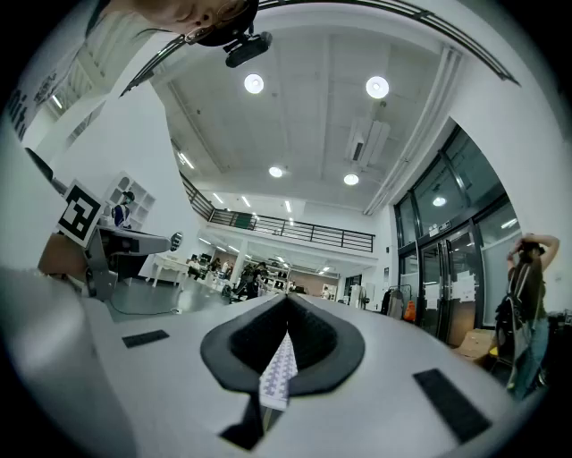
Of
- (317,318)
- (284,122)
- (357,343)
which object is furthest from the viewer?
(284,122)

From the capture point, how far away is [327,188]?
262.84 inches

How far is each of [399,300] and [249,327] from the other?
246.45 inches

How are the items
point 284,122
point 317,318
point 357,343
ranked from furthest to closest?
1. point 284,122
2. point 317,318
3. point 357,343

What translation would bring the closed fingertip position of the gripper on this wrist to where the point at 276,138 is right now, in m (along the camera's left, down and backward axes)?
(0.373, -3.664, -4.569)

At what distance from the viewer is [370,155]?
170.30 inches

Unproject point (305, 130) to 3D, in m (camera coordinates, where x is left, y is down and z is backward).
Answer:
(-0.674, -3.603, -4.175)

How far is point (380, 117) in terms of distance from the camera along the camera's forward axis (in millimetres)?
3084

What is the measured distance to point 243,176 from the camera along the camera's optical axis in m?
6.722

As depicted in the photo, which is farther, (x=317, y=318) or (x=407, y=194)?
(x=407, y=194)

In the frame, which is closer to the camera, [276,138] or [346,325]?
[346,325]

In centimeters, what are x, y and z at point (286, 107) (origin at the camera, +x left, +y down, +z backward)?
(-0.2, -398.1, -349.4)

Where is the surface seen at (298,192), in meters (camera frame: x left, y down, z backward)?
(-0.643, -1.947, -6.765)

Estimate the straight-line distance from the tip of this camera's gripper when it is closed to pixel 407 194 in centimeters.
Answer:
731.5

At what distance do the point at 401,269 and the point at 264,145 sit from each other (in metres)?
7.801

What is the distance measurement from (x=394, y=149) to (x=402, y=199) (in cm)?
245.1

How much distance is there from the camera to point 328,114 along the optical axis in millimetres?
3511

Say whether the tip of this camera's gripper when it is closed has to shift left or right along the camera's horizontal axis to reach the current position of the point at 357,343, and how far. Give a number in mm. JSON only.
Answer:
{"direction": "right", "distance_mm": 41}

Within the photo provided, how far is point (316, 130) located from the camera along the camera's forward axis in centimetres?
408.3

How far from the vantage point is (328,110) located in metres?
3.368

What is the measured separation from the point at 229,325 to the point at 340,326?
0.062 m

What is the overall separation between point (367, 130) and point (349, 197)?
3.598 meters

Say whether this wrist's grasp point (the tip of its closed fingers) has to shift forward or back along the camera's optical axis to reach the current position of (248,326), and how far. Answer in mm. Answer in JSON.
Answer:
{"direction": "back", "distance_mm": 38}

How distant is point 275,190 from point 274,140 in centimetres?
248.9

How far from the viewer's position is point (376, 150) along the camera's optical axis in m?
4.079

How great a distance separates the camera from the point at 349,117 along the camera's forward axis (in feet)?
11.173

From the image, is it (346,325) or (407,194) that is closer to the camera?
(346,325)
